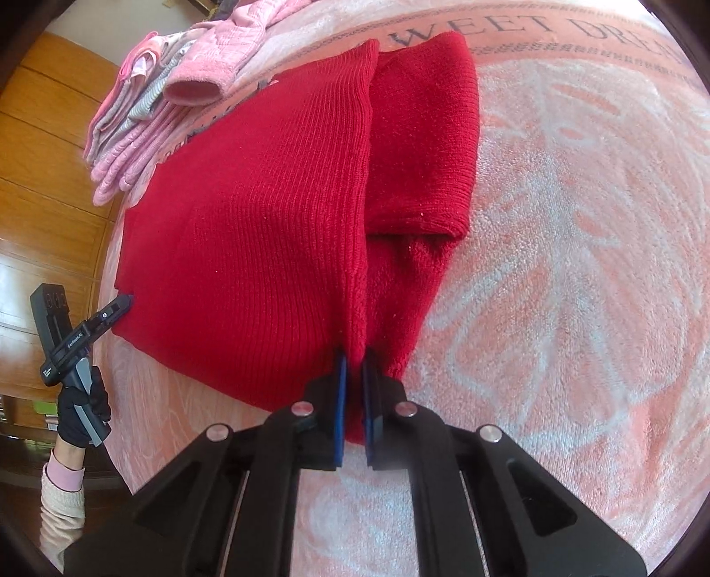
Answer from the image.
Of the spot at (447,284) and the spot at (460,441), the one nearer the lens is the spot at (460,441).
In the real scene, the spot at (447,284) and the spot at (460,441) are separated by 6.2 centimetres, point to point.
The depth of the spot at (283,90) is 18.1 centimetres.
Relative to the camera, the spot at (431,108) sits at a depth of 11.2 centimetres.
